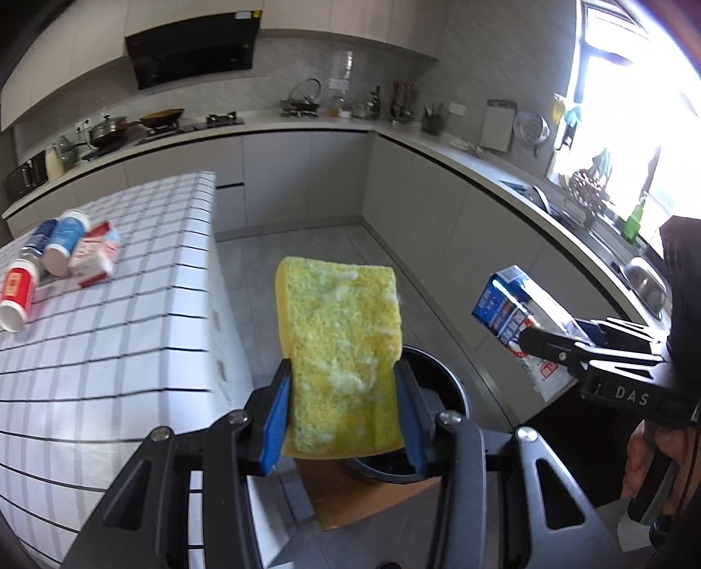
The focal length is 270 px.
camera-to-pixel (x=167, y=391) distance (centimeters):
16.1
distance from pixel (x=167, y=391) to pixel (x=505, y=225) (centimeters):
111.6
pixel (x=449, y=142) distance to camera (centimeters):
141.0
